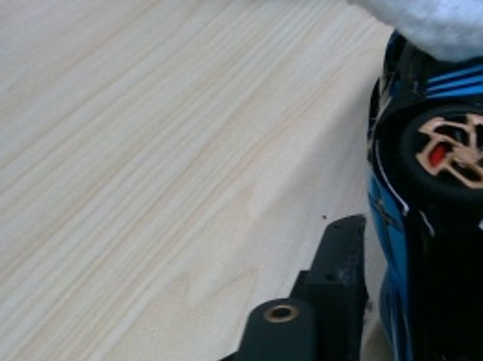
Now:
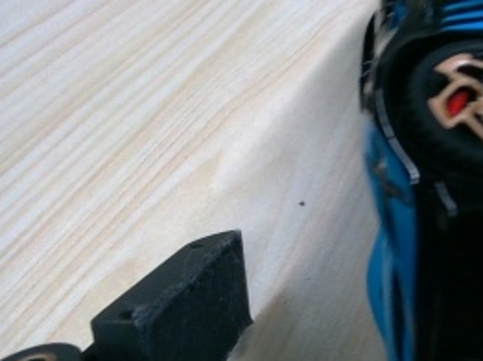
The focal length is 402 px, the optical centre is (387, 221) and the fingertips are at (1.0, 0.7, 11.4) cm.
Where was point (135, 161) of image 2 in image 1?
[184, 192]
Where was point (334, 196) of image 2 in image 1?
[351, 209]
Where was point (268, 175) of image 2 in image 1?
[295, 197]
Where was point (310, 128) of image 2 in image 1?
[328, 156]
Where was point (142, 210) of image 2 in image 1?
[192, 232]
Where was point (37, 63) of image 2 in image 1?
[102, 122]
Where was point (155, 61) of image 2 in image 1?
[195, 113]
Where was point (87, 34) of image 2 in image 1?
[139, 96]
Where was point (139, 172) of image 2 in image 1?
[188, 201]
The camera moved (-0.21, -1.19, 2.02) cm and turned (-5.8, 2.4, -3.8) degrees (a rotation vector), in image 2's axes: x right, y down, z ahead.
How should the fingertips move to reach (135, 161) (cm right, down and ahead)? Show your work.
Same point in image 1: (184, 192)
Lens distortion: small
With the camera's turn undone = (184, 192) rotated by (5.8, -2.4, 3.8) degrees = (163, 135)
Parallax in x = 163 - 135 = 28 px
Pixels from centre = 163 - 387 = -224 px
Depth = (focal length · move right - pixels from centre · move ahead) / parallax = (402 · (-0.21) - (-224) · 2.02) / 28 = (-84.42 - (-452.48)) / 28 = 368.06 / 28 = 13.1 cm
Right of the camera = (x - centre x) · depth / focal length = (135 - 387) · 13.1 / 402 = -8.2 cm
Down from the camera = (y - centre y) · depth / focal length = (161 - 221) · 13.1 / 402 = -2.0 cm
Offset = (right, down, depth) - fingertips = (-8.2, -2.0, 13.1) - (1.0, 0.7, 11.4) = (-9.2, -2.7, 1.7) cm
Is that point where the fingertips would close? no
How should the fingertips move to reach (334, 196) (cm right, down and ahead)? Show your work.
Same point in image 1: (351, 209)
Lens distortion: small
With the camera's turn undone = (351, 209) rotated by (5.8, -2.4, 3.8) degrees = (336, 165)
Parallax in y = 165 - 196 = -31 px
Pixels from centre = 165 - 221 = -56 px
Depth = (focal length · move down - pixels from centre · move ahead) / parallax = (402 · (-1.19) - (-56) · 2.02) / (-31) = (-478.38 - (-113.12)) / (-31) = -365.26 / (-31) = 11.8 cm
Right of the camera = (x - centre x) · depth / focal length = (334 - 387) · 11.8 / 402 = -1.6 cm
Down from the camera = (y - centre y) · depth / focal length = (196 - 221) · 11.8 / 402 = -0.7 cm
Offset = (right, down, depth) - fingertips = (-1.6, -0.7, 11.8) - (1.0, 0.7, 11.4) = (-2.6, -1.4, 0.4) cm
Is that point where the fingertips would close? maybe
